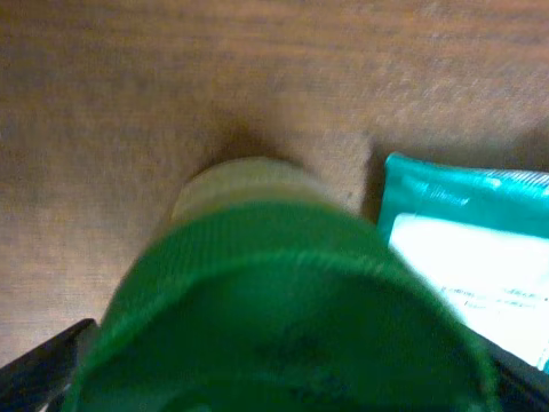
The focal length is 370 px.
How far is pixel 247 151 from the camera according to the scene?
133 mm

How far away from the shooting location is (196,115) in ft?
0.419

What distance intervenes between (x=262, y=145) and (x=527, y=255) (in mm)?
98

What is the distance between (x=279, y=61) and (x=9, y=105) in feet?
0.300

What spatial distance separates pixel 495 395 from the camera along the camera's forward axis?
69 millimetres

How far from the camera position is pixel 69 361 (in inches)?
3.05

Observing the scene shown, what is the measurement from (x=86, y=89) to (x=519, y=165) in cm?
16.1

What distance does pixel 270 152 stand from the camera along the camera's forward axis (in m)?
0.134

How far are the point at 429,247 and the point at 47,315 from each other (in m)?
0.143

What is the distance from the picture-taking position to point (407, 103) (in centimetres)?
13.5

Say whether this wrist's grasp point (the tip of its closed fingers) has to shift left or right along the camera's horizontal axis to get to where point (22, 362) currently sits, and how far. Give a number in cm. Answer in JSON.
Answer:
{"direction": "left", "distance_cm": 4.5}

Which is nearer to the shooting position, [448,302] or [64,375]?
[64,375]

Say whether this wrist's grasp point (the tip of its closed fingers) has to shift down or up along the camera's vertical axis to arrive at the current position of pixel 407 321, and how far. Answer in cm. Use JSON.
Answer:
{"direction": "up", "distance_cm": 1.7}

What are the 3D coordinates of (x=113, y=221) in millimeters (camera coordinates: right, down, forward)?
(-58, 6, 133)

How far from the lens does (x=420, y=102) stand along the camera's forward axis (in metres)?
0.135

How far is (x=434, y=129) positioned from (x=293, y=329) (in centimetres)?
11.1

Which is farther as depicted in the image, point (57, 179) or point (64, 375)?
point (57, 179)

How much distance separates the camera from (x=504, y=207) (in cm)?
12.6

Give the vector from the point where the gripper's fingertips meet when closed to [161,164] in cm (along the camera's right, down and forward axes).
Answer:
(-3.7, -4.9, 3.5)

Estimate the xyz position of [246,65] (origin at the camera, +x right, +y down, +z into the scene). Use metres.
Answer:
(-0.010, -0.048, 0.126)

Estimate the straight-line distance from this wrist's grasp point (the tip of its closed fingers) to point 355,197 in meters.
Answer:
0.068

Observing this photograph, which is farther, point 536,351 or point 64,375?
point 536,351

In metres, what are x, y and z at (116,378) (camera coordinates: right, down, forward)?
(-0.023, 0.025, 0.054)

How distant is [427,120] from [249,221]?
0.104 meters

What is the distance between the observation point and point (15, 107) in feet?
0.397
